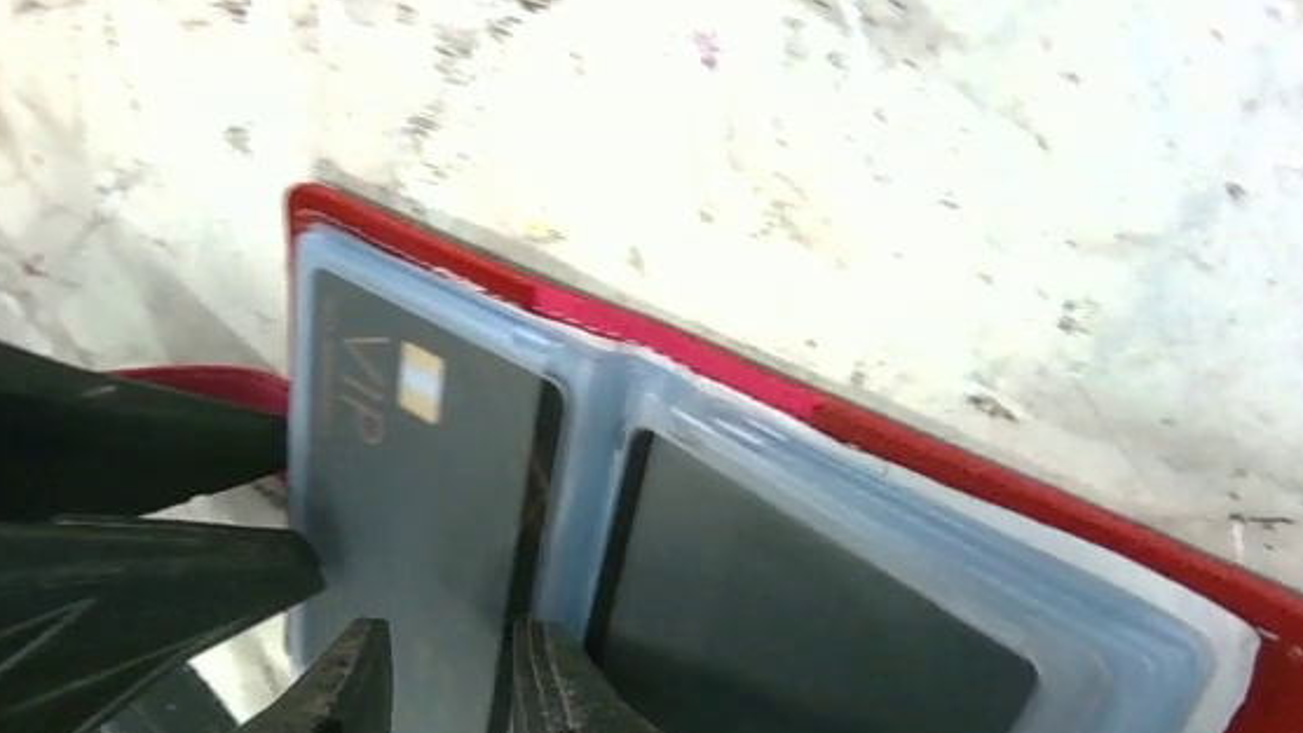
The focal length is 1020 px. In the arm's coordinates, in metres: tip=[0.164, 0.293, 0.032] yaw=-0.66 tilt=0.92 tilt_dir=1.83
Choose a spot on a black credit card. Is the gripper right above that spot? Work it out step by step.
Black credit card: at (795, 663)
Spot straight below the gripper: (503, 616)
Gap right in the picture ≈ 0.049 m
Gap up in the picture ≈ 0.012 m (measured parallel to the ground, though from here the point appears below the landing spot)
Picture right, in the arm's axes = (cos(yaw), sin(yaw)) = (cos(-0.66), sin(-0.66)) = (0.790, -0.613)
Picture up, in the arm's axes = (-sin(yaw), cos(yaw)) = (0.613, 0.790)
Move = gap right × picture right + gap up × picture up = 0.049 × (0.790, -0.613) + 0.012 × (0.613, 0.790) = (0.046, -0.021) m
Target = tip + move = (0.164, 0.293) + (0.046, -0.021) = (0.210, 0.272) m
Distance to move = √(0.046² + (-0.021)²) = 0.051 m
Lined up (within 0.02 m)? 0.051 ≥ 0.02, so no
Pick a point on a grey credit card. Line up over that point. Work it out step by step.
Grey credit card: at (434, 422)
Spot straight below the gripper: (503, 616)
Gap right in the picture ≈ -0.014 m
Gap up in the picture ≈ 0.028 m
Picture right, in the arm's axes = (cos(yaw), sin(yaw)) = (cos(-0.66), sin(-0.66)) = (0.790, -0.613)
Picture up, in the arm's axes = (-sin(yaw), cos(yaw)) = (0.613, 0.790)
Move = gap right × picture right + gap up × picture up = -0.014 × (0.790, -0.613) + 0.028 × (0.613, 0.790) = (0.006, 0.031) m
Target = tip + move = (0.164, 0.293) + (0.006, 0.031) = (0.170, 0.324) m
Distance to move = √(0.006² + 0.031²) = 0.032 m
Already lined up (within 0.02 m)? 0.032 ≥ 0.02, so no
